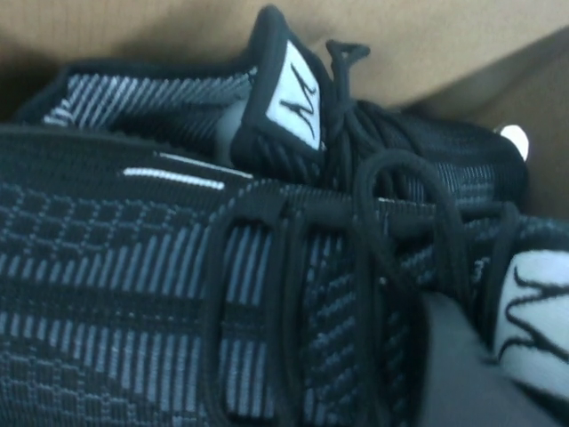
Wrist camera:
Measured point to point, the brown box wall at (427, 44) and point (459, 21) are 0.7 in apart.
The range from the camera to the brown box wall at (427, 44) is 10.2 in.
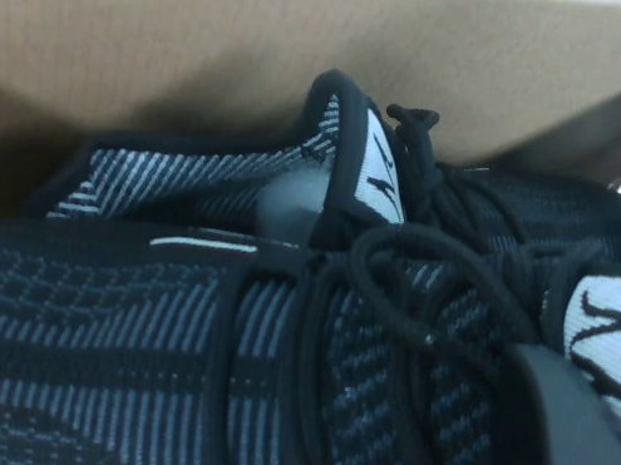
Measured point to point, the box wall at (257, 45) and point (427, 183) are 2.6 in apart.
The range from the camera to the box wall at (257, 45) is 9.2 in.
